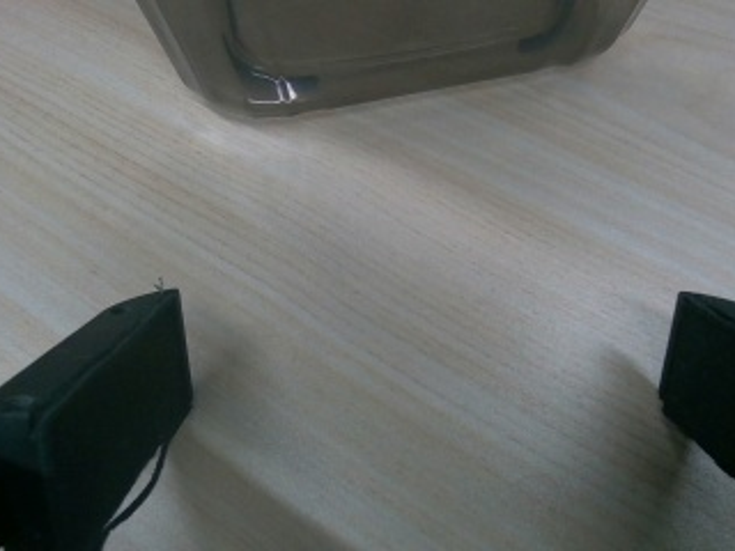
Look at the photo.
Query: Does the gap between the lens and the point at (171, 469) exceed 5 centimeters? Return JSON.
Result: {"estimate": true}
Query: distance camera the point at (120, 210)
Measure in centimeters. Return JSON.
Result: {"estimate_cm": 11.9}
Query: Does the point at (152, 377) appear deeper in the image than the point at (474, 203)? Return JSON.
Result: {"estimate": false}
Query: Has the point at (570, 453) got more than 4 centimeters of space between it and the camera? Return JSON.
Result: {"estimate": true}
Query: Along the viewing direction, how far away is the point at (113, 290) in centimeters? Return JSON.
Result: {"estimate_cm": 11.0}
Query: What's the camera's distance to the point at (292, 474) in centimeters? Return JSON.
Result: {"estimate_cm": 9.2}
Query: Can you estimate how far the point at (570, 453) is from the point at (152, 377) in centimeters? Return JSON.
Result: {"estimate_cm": 7.4}
